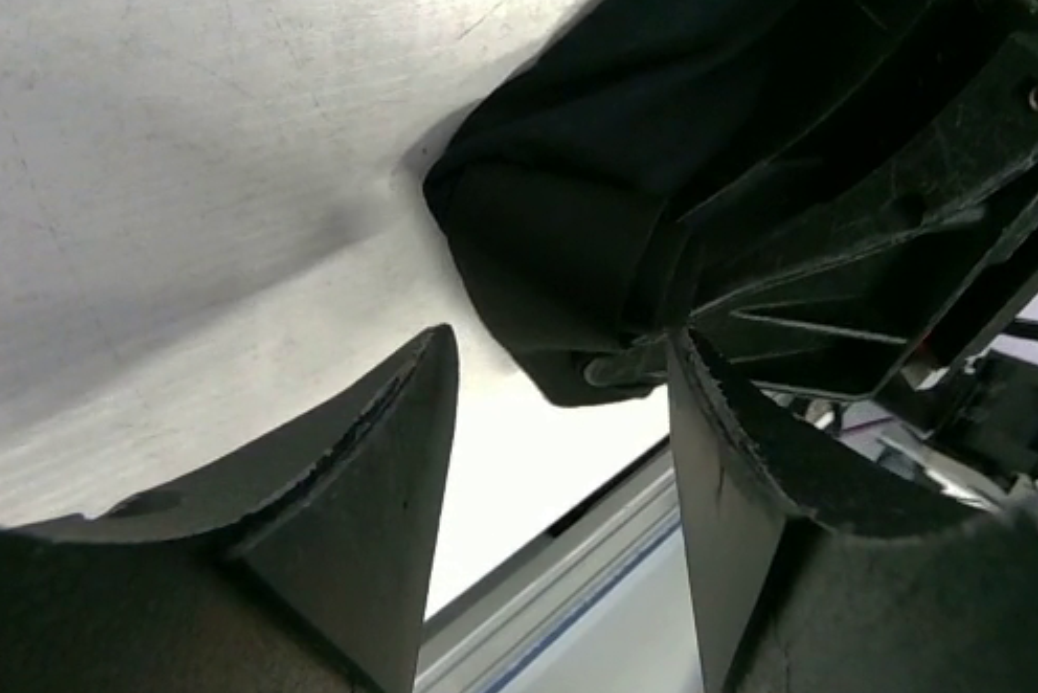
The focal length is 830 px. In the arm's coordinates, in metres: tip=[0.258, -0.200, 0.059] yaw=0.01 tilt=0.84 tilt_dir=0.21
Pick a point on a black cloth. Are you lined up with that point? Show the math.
Black cloth: at (557, 191)
Where the gripper would land if lowered straight down: (404, 225)
Offset right in the picture ≈ 0.025 m
Offset up in the picture ≈ 0.007 m
Picture right, in the arm's axes = (cos(yaw), sin(yaw)) = (cos(0.01), sin(0.01)) = (1.000, 0.010)
Picture up, in the arm's axes = (-sin(yaw), cos(yaw)) = (-0.010, 1.000)
Move = offset right · picture right + offset up · picture up = 0.025 · (1.000, 0.010) + 0.007 · (-0.010, 1.000) = (0.025, 0.007) m
Target = tip + move = (0.258, -0.200) + (0.025, 0.007) = (0.283, -0.193) m
Distance to move = √(0.025² + 0.007²) = 0.026 m
Lined up (within 0.02 m)? 0.026 ≥ 0.02, so no
